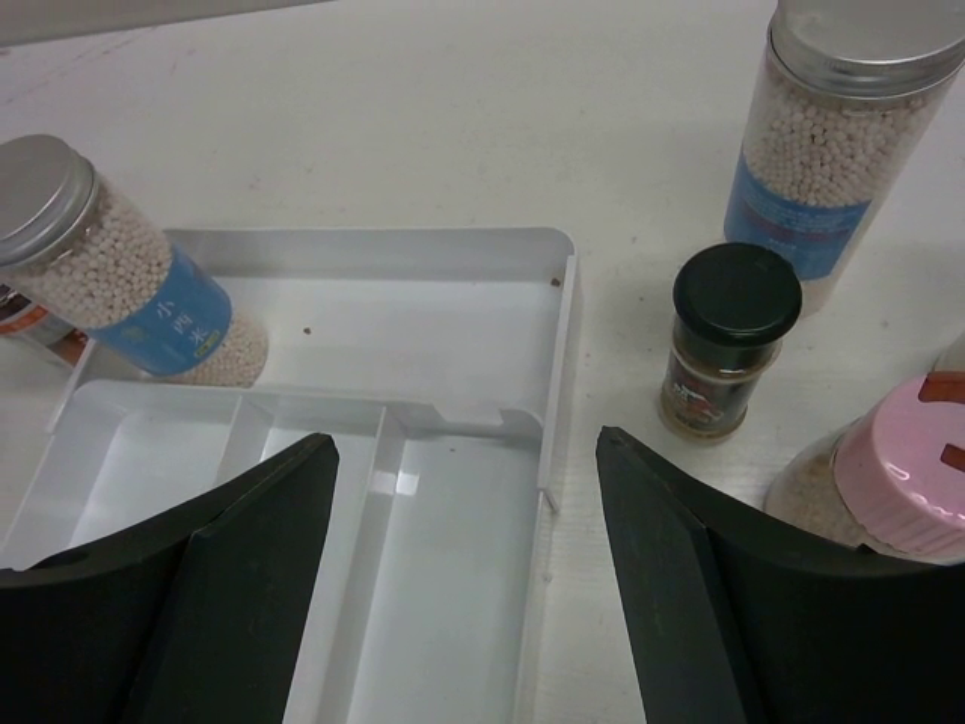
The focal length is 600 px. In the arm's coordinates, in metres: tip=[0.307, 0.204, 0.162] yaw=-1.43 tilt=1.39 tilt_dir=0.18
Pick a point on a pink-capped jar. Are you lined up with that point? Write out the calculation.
Pink-capped jar: at (879, 486)
Where the gripper would land if lowered straight down: (533, 542)
Gap right in the picture ≈ 0.108 m
Gap up in the picture ≈ -0.005 m (measured parallel to the ground, though from here the point appears above the landing spot)
Picture right, in the arm's axes = (cos(yaw), sin(yaw)) = (cos(-1.43), sin(-1.43)) = (0.140, -0.990)
Picture up, in the arm's axes = (-sin(yaw), cos(yaw)) = (0.990, 0.140)
Move = gap right × picture right + gap up × picture up = 0.108 × (0.140, -0.990) + (-0.005) × (0.990, 0.140) = (0.010, -0.108) m
Goal = tip + move = (0.307, 0.204) + (0.010, -0.108) = (0.317, 0.096) m
Distance to move = √(0.010² + (-0.108)²) = 0.108 m
Lined up (within 0.02 m)? 0.108 ≥ 0.02, so no
